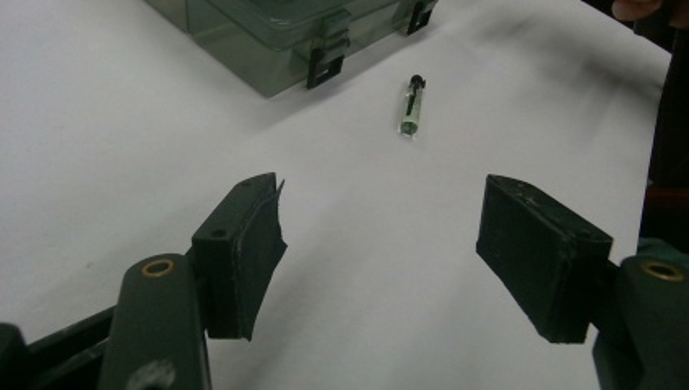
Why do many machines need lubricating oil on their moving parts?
Oil reduces friction between the parts, which limits wear and heat.
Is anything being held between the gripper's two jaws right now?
No, the jaws are open and there is nothing between them.
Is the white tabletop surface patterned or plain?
Plain, with soft shadows
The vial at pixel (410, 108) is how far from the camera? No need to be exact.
21 cm
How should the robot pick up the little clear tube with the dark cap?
Close the jaws gently around its sides, since it may be fragile and could roll away.
